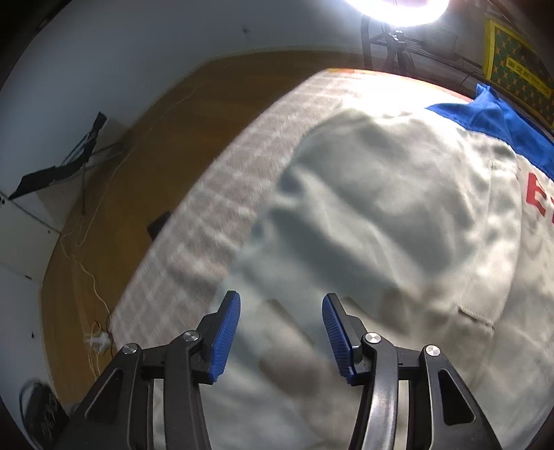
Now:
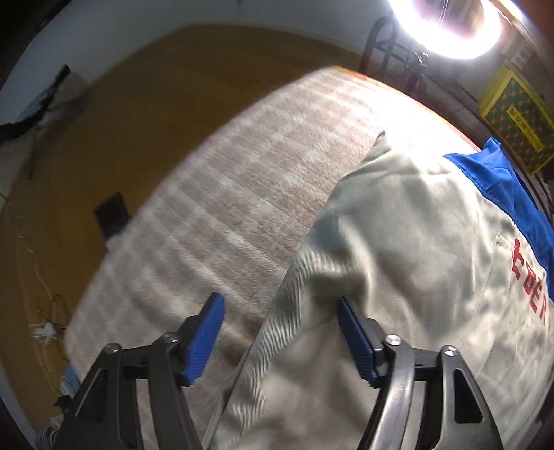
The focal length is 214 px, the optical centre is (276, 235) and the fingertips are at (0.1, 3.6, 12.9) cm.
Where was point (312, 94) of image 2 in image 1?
[304, 96]
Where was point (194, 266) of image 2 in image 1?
[212, 235]
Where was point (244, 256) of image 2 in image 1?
[248, 220]
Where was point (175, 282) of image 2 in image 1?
[198, 249]
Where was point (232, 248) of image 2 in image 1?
[240, 217]
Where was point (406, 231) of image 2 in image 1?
[362, 164]
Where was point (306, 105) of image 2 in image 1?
[299, 105]
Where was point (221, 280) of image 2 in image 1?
[231, 240]
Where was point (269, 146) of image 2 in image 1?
[269, 142]
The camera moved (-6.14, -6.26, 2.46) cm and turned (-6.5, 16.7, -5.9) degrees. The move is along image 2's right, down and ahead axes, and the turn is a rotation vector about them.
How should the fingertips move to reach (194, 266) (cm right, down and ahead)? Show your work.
Match in image 1: (212, 235)
Lens distortion: small
Without the rotation = (212, 235) rotated by (6.5, -16.7, 5.9) degrees = (136, 197)
Shift in y = 197 − 266 = -69 px
Pixels from centre = 197 − 235 = -38 px
Depth = (focal length × move down − pixels from centre × move ahead) ÷ shift = (214 × (-6.26) − (-38) × 2.46) ÷ (-69) = (-1339.64 − (-93.48)) ÷ (-69) = -1246.16 ÷ (-69) = 18.1 cm
Right of the camera ≈ -7.5 cm
Down from the camera ≈ 2.8 cm
From the fingertips = (right, down, depth) − fingertips = (-7.5, 2.8, 18.1) − (0.1, 3.6, 12.9) = (-7.6, -0.8, 5.2) cm
Is that point where the fingertips would close? no
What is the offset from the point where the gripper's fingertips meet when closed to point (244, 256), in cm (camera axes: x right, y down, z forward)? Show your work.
Match in image 1: (248, 220)
Lens distortion: small
Without the rotation = (248, 220) rotated by (6.5, -16.7, 5.9) degrees = (182, 186)
Shift in y = 186 − 256 = -70 px
Pixels from centre = 186 − 235 = -49 px
Depth = (focal length × move down − pixels from centre × move ahead) ÷ shift = (214 × (-6.26) − (-49) × 2.46) ÷ (-70) = (-1339.64 − (-120.54)) ÷ (-70) = -1219.1 ÷ (-70) = 17.4 cm
Right of the camera = (x − centre x) × depth ÷ focal length = (244 − 276) × 17.4 ÷ 214 = -2.6 cm
Down from the camera = (y − centre y) × depth ÷ focal length = (256 − 235) × 17.4 ÷ 214 = 1.7 cm
From the fingertips = (right, down, depth) − fingertips = (-2.6, 1.7, 17.4) − (0.1, 3.6, 12.9) = (-2.7, -1.9, 4.5) cm
Is that point where the fingertips would close? no
